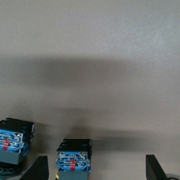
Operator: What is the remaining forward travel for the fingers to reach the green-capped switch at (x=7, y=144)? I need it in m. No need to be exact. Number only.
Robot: 0.01
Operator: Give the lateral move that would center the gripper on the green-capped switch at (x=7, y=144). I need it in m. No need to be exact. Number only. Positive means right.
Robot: -0.09
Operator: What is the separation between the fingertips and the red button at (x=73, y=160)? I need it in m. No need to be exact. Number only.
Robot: 0.03
